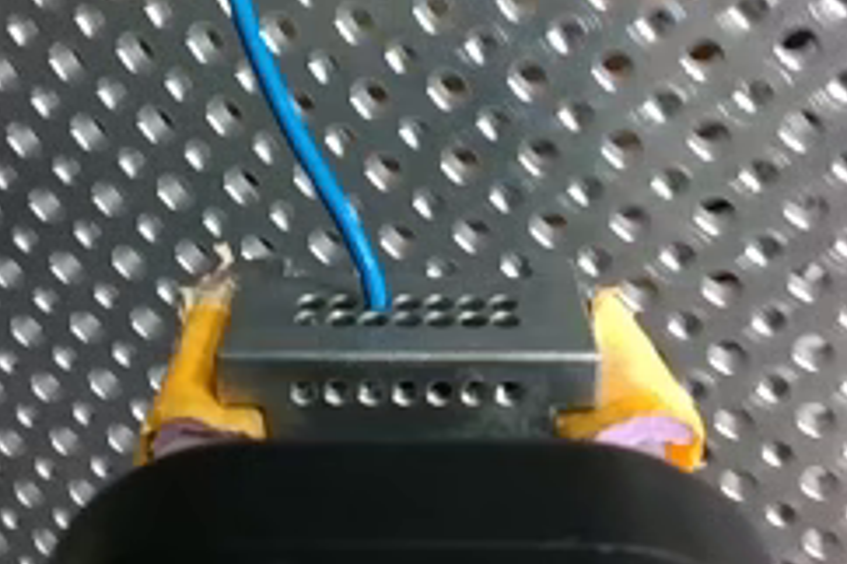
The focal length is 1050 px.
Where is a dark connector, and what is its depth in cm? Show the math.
Pixel: (411, 334)
Endpoints: (218, 350), (593, 350)
Size in the image = 593 - 218 = 375 px
Actual size ~ 4.0 cm
Depth = focal length * actual size / size in the image = 1050 * 4.0 / 375 = 11.2 cm
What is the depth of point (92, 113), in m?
0.283
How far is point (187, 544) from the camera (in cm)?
8.1
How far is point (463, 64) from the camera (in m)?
0.255
